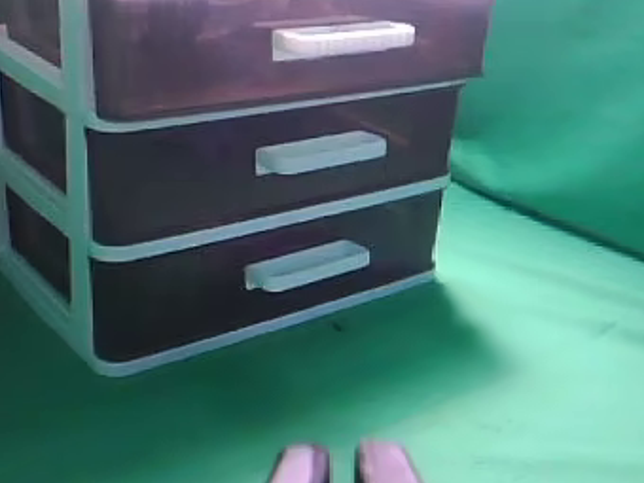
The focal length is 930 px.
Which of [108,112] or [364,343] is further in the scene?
[364,343]

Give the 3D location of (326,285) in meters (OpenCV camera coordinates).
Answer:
(0.004, 0.036, 0.768)

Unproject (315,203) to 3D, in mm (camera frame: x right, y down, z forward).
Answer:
(-5, -29, 722)

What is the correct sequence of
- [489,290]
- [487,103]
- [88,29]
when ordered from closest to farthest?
[88,29] < [489,290] < [487,103]

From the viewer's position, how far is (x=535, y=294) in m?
0.841

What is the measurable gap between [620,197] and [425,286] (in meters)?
0.232

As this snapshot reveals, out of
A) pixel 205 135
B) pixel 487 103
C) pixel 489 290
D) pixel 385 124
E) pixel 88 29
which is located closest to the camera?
pixel 88 29

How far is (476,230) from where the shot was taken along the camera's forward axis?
960mm

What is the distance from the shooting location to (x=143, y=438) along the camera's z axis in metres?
0.611

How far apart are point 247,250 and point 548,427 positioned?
0.255 meters

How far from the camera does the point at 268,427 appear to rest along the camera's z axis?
0.633 meters

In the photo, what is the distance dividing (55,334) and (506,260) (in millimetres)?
429

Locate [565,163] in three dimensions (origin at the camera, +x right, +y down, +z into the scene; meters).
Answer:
(0.250, -0.080, 0.959)

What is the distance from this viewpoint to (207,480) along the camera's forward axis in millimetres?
580

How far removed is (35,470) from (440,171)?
1.337ft

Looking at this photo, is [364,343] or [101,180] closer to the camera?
[101,180]

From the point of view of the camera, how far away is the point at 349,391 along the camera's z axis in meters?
0.680

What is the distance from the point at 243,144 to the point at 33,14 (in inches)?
6.67

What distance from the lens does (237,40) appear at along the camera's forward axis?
611 millimetres

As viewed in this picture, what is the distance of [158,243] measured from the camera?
2.134 feet

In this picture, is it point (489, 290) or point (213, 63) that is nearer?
point (213, 63)

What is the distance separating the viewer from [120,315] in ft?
2.166

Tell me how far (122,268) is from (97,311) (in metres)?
0.038
